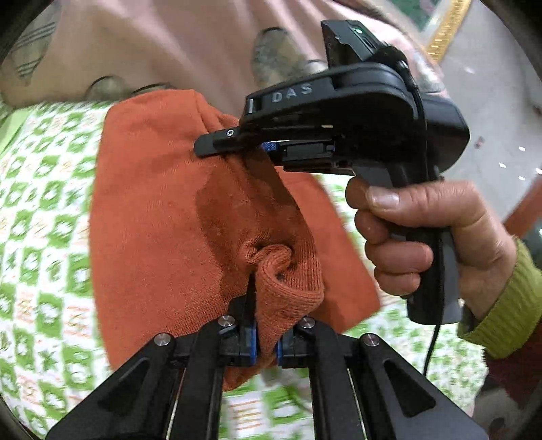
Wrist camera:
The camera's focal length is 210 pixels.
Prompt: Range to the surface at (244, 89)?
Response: 12.0 inches

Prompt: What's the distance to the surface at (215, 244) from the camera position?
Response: 4.8 inches

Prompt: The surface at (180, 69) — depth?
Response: 9.4 inches

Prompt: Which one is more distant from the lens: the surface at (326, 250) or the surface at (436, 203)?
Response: The surface at (326, 250)

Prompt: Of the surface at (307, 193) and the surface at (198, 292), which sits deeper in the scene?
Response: The surface at (307, 193)

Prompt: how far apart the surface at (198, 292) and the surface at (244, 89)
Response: 13.3 inches

